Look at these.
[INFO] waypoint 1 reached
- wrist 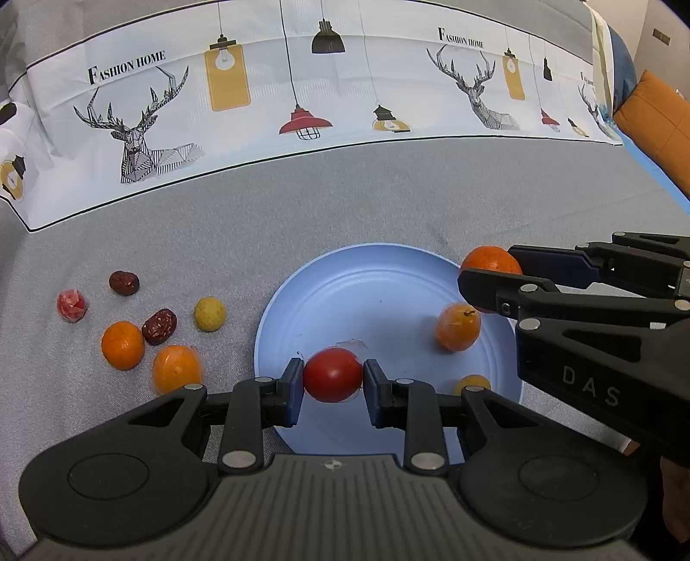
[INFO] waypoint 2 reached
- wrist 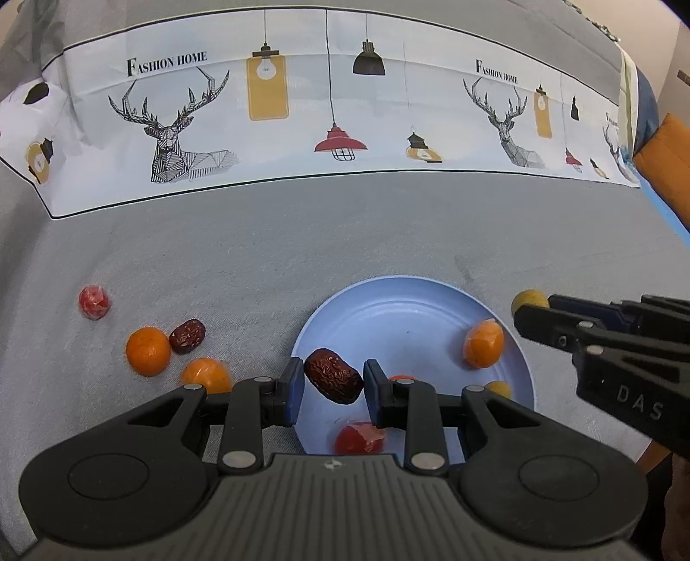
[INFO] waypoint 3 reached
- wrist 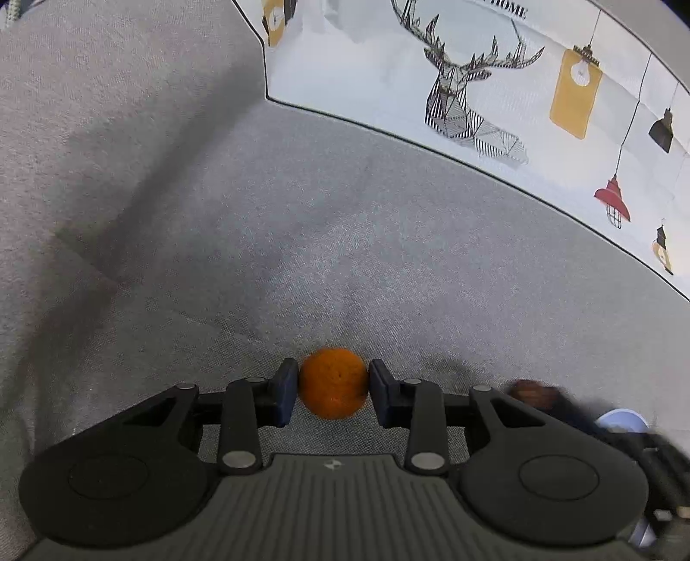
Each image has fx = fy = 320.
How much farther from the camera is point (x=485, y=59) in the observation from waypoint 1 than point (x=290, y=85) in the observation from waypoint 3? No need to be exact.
10 inches.

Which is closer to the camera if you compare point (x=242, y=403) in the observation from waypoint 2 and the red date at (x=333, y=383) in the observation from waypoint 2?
Point (x=242, y=403) in the observation from waypoint 2.

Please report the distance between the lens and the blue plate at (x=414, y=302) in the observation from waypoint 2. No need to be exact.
About 11 inches.

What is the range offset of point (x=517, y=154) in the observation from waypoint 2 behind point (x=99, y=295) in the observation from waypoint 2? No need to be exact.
About 12 inches.

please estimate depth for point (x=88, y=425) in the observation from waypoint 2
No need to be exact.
About 7 inches.

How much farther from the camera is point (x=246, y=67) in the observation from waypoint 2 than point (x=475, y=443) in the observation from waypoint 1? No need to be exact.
12 inches.

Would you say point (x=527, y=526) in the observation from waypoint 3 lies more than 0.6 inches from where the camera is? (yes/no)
Yes.

